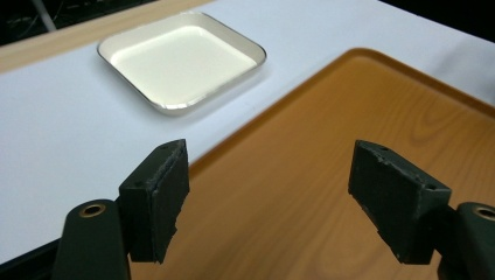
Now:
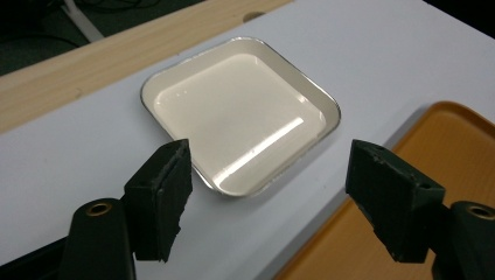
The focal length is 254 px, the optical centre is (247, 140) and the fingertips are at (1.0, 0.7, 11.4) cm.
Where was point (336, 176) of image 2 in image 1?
[264, 102]
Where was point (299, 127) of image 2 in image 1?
[233, 69]
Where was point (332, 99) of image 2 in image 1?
[259, 46]
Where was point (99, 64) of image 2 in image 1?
[68, 41]
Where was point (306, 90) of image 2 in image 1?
[240, 44]
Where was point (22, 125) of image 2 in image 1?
out of view
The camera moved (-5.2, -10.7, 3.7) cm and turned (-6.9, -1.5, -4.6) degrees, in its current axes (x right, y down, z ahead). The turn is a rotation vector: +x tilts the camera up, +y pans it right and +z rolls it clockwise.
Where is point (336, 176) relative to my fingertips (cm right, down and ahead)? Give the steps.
Same point in image 1: (264, 102)
Lens distortion: small
Without the rotation = (264, 102) rotated by (6.9, 1.5, 4.6) degrees = (276, 72)
Shift in y = 72 − 176 = -104 px
Pixels from centre = 72 − 140 = -68 px
Depth = (focal length × move down − pixels from centre × move ahead) ÷ shift = (254 × (-10.7) − (-68) × 3.7) ÷ (-104) = (-2717.8 − (-251.6)) ÷ (-104) = -2466.2 ÷ (-104) = 23.7 cm
Right of the camera = (x − centre x) × depth ÷ focal length = (336 − 247) × 23.7 ÷ 254 = 8.3 cm
Down from the camera = (y − centre y) × depth ÷ focal length = (176 − 140) × 23.7 ÷ 254 = 3.4 cm
From the fingertips = (right, down, depth) − fingertips = (8.3, 3.4, 23.7) − (1.0, 0.7, 11.4) = (7.3, 2.7, 12.3) cm
If I closed now, would that point be between the fingertips? no
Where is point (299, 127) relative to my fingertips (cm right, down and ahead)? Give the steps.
Same point in image 1: (233, 69)
Lens distortion: small
Without the rotation = (233, 69) rotated by (6.9, 1.5, 4.6) degrees = (246, 34)
Shift in y = 34 − 127 = -93 px
Pixels from centre = 34 − 140 = -106 px
Depth = (focal length × move down − pixels from centre × move ahead) ÷ shift = (254 × (-10.7) − (-106) × 3.7) ÷ (-93) = (-2717.8 − (-392.2)) ÷ (-93) = -2325.6 ÷ (-93) = 25.0 cm
Right of the camera = (x − centre x) × depth ÷ focal length = (299 − 247) × 25.0 ÷ 254 = 5.1 cm
Down from the camera = (y − centre y) × depth ÷ focal length = (127 − 140) × 25.0 ÷ 254 = -1.3 cm
From the fingertips = (right, down, depth) − fingertips = (5.1, -1.3, 25.0) − (1.0, 0.7, 11.4) = (4.1, -2.0, 13.6) cm
If I closed now, would that point be between the fingertips? no
